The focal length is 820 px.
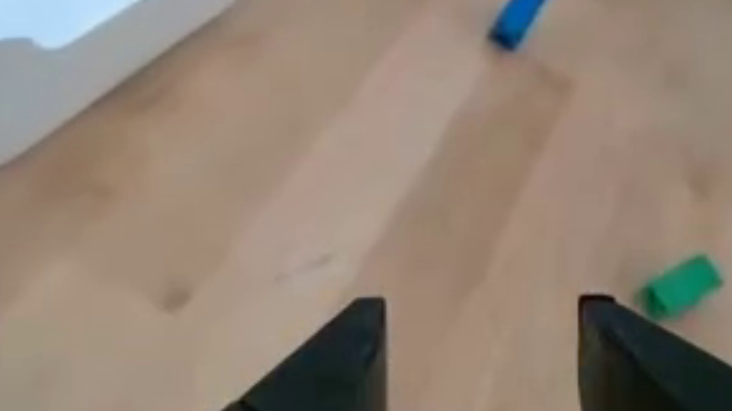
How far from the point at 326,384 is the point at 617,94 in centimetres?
41.6

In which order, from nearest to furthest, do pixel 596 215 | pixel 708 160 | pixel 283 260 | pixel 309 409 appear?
pixel 309 409 → pixel 283 260 → pixel 596 215 → pixel 708 160

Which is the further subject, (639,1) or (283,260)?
(639,1)

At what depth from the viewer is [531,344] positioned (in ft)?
1.13

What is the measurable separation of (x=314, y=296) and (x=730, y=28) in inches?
15.05

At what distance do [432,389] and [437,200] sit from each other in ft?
0.30

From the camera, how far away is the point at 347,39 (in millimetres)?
411

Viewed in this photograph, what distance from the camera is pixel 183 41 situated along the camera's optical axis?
374mm

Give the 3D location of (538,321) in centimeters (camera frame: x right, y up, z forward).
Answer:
(7.6, -5.0, 35.4)

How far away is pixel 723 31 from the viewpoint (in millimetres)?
539

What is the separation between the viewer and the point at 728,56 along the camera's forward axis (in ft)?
1.72

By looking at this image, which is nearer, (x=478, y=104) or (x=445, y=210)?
(x=445, y=210)

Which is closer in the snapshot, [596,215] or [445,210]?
[445,210]

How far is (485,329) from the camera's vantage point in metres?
0.34

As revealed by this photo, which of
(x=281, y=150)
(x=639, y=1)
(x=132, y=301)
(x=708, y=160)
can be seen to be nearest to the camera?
(x=132, y=301)

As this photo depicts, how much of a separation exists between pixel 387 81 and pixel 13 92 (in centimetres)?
18.4

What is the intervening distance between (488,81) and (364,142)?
9.2 centimetres

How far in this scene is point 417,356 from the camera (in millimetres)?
324

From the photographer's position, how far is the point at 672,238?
41.0 cm

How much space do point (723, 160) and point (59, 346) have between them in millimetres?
365

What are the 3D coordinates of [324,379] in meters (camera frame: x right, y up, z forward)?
(-0.004, -0.017, 0.080)

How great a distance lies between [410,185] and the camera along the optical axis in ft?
1.22

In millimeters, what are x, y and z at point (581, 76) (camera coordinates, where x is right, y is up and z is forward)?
(123, 73, 458)
